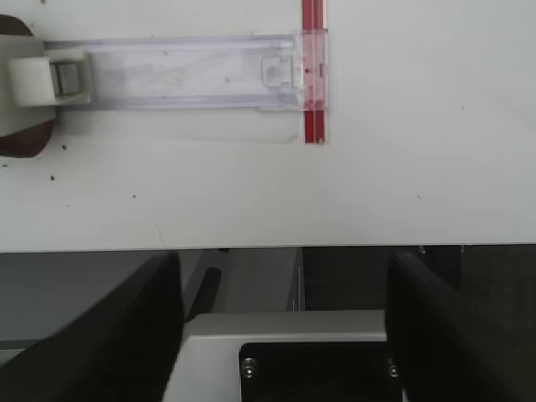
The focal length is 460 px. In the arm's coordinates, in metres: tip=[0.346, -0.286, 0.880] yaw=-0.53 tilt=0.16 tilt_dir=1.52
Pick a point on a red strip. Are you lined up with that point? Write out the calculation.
Red strip: pixel (313, 0)
Going straight down, the gripper lands at: (300, 169)
Error right in the picture ≈ 0.004 m
Error up in the picture ≈ 0.084 m
Picture right, in the arm's axes = (cos(yaw), sin(yaw)) = (cos(-0.53), sin(-0.53)) = (0.863, -0.506)
Picture up, in the arm's axes = (-sin(yaw), cos(yaw)) = (0.506, 0.863)
Move = error right × picture right + error up × picture up = 0.004 × (0.863, -0.506) + 0.084 × (0.506, 0.863) = (0.046, 0.070) m
Target = tip + move = (0.346, -0.286) + (0.046, 0.070) = (0.392, -0.216) m
Length of the move = √(0.046² + 0.070²) = 0.084 m
Lined up (within 0.02 m)? 0.084 ≥ 0.02, so no
